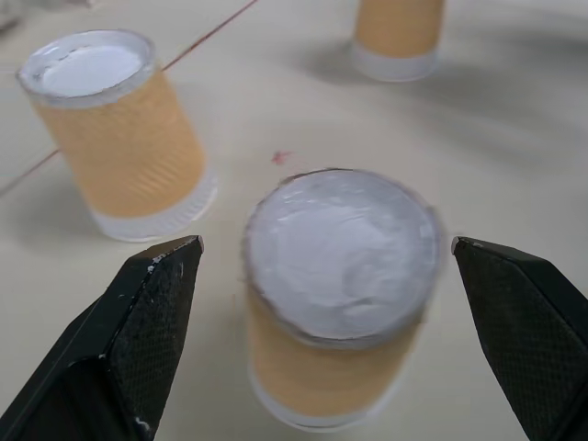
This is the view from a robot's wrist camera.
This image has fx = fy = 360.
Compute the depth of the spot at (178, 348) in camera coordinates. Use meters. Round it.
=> about 0.08 m
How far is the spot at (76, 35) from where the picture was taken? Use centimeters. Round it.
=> about 17 cm
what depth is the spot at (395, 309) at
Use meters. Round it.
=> about 0.09 m
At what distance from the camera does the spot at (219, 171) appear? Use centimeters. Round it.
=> about 23 cm
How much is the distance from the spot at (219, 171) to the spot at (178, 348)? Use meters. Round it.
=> about 0.16 m
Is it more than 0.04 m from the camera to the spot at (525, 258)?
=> yep
